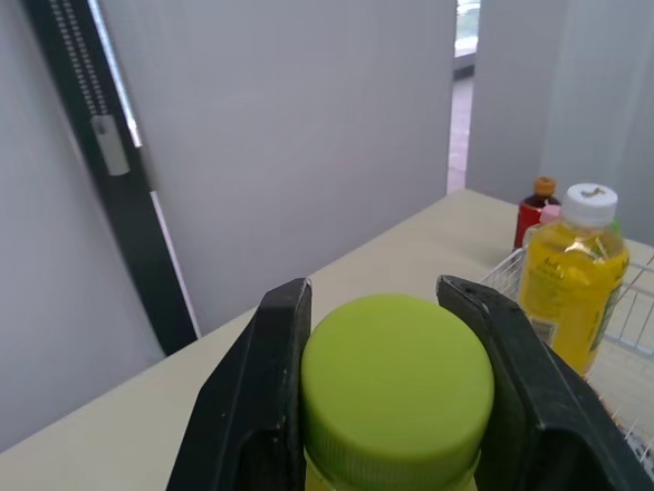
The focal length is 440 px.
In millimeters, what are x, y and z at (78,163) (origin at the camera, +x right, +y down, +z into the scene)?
(-319, -105, 568)

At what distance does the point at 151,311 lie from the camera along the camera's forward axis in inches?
27.46

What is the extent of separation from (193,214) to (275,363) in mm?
677

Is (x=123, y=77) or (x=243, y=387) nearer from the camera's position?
(x=243, y=387)

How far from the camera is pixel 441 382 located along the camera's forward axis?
0.220 feet

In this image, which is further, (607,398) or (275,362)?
(607,398)

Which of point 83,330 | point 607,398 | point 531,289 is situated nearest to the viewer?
point 531,289

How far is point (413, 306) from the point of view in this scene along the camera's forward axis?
7.9 centimetres

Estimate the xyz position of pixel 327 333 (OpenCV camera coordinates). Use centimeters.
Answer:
(0.0, 1.5, 7.5)

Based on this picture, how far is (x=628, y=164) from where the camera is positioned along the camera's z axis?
892mm

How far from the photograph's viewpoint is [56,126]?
21.17 inches

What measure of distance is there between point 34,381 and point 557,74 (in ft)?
3.439

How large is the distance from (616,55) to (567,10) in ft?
0.430

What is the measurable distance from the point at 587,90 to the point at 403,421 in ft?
3.301

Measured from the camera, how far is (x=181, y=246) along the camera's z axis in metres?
0.709

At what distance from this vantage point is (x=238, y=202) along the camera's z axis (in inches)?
29.77

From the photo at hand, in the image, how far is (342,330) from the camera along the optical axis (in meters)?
0.075

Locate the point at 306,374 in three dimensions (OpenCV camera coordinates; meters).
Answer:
(-0.003, 0.020, 0.069)

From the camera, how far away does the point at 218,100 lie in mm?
670

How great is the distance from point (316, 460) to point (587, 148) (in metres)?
1.029

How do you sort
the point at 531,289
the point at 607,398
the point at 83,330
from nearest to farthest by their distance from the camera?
1. the point at 531,289
2. the point at 607,398
3. the point at 83,330

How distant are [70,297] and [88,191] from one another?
0.510 feet

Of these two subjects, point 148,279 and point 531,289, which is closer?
point 531,289
